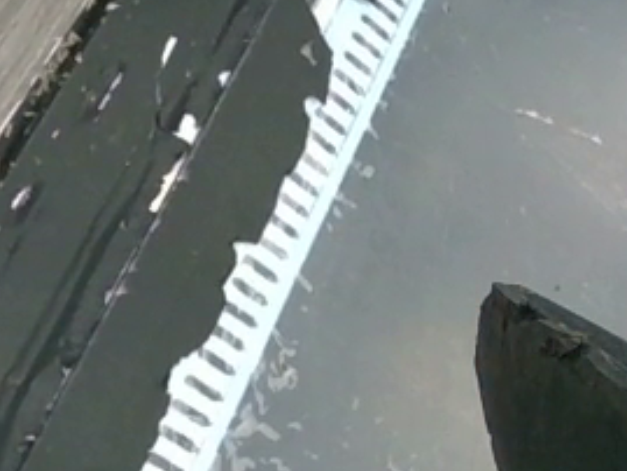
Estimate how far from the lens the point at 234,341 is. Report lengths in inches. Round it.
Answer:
16 in
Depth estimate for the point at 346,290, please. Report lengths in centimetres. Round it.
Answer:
44 cm
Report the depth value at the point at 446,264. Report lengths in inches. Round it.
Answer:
19 in
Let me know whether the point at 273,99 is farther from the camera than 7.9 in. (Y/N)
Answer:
Y
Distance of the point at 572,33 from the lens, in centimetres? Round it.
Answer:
55 cm
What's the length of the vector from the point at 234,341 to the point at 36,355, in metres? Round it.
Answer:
0.08 m
